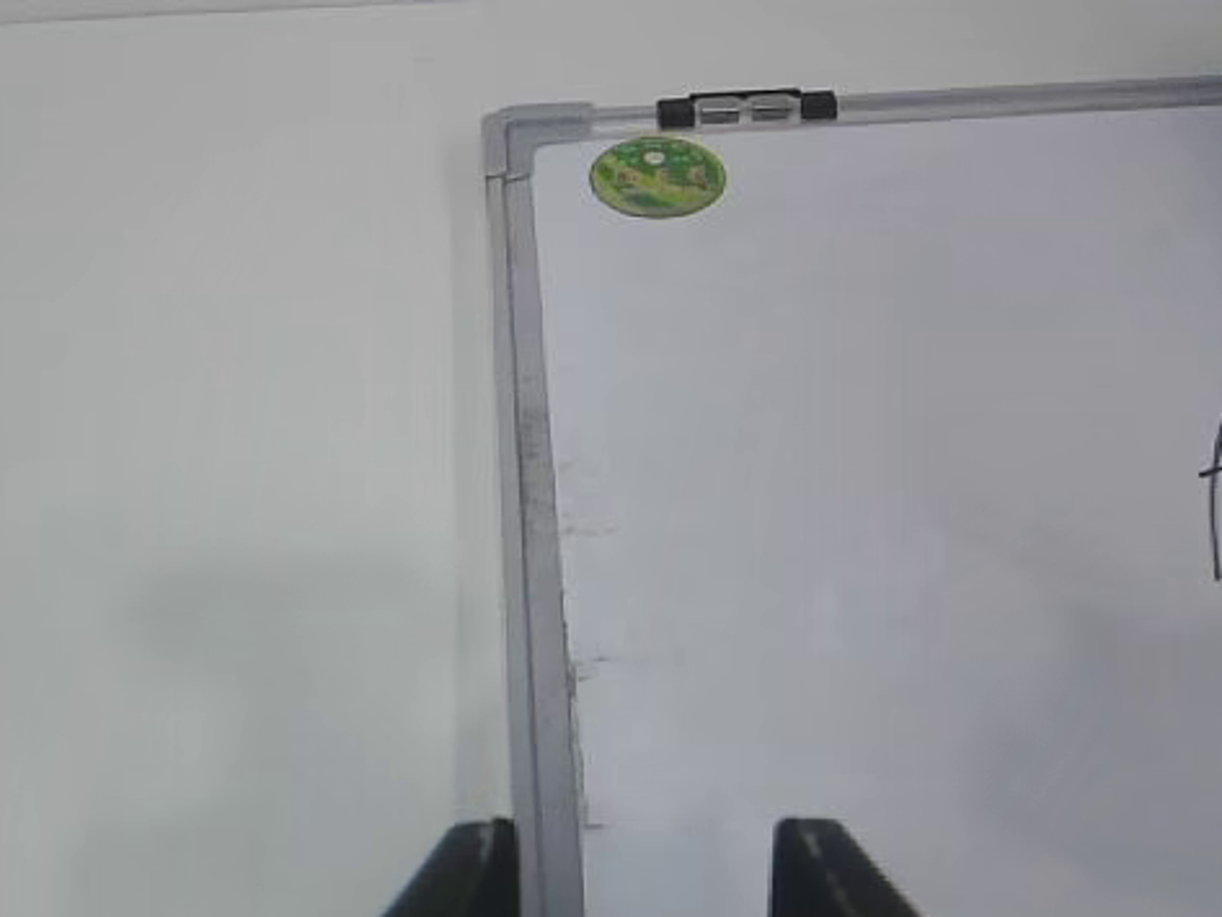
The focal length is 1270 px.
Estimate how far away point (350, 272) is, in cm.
49.1
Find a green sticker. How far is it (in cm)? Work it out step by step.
Location: (657, 179)
Edge pixels: (592, 178), (724, 178)
Size in pixels = 724 - 592 = 132 px
Physical size ≈ 5.4 cm
Distance from the camera = focal length × physical size / size in pixels = 1270 × 5.4 / 132 = 52.0 cm
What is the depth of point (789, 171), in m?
0.523
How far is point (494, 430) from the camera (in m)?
0.437
